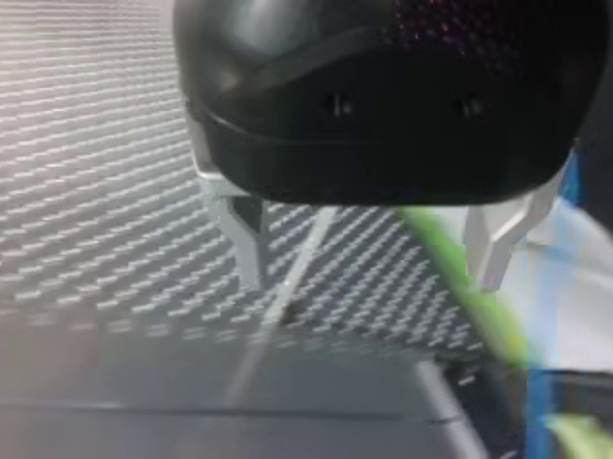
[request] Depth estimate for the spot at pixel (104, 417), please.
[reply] approximately 10.8 inches
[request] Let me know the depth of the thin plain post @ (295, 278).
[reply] approximately 14.4 inches
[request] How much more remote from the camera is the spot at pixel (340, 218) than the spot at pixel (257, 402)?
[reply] approximately 8.2 inches
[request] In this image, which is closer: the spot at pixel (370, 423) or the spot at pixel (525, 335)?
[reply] the spot at pixel (370, 423)
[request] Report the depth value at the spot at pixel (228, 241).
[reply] approximately 16.8 inches
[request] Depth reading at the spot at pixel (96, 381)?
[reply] approximately 11.4 inches
